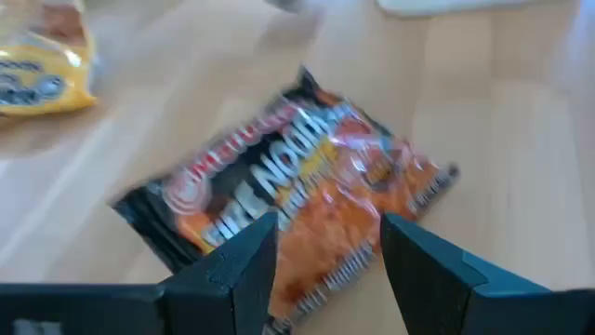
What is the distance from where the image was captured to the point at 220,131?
219 millimetres

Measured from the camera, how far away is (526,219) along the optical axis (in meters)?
0.162

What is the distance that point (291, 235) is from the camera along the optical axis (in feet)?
0.441

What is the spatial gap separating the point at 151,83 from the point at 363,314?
0.791 feet

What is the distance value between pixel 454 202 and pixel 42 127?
31.3 centimetres

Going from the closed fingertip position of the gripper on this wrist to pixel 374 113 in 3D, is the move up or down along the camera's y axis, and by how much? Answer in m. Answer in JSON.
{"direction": "up", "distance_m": 0.059}

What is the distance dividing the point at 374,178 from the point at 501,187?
0.085 m

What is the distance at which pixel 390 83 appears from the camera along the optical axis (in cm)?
22.4

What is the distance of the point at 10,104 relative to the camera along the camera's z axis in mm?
228

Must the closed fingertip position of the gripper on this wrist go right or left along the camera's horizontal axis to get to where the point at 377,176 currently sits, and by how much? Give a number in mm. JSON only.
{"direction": "right", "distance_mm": 28}

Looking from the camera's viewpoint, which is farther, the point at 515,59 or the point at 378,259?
the point at 515,59

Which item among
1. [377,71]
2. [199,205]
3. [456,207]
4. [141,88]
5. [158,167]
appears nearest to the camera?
[199,205]

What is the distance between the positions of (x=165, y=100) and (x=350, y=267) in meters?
0.198

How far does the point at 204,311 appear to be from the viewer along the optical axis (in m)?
0.046

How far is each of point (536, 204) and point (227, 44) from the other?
0.261 m

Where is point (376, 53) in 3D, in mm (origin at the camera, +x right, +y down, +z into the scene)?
(61, -95, 243)

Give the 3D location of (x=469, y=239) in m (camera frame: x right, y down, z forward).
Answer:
(0.090, 0.037, 0.160)

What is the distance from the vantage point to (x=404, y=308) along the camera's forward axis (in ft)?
0.283

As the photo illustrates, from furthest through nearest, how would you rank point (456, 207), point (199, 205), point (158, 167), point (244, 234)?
point (158, 167) → point (456, 207) → point (199, 205) → point (244, 234)

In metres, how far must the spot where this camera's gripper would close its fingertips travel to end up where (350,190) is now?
0.038

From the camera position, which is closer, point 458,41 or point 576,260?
point 576,260

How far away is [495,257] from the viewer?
15.4 cm

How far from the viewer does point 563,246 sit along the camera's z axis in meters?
0.153

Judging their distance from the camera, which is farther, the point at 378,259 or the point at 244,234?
the point at 378,259

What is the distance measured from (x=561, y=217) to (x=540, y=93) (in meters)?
0.092

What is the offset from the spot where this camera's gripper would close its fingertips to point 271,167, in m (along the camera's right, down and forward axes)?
(-0.024, -0.021, 0.040)

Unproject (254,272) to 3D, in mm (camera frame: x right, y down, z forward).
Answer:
(-11, 25, 73)
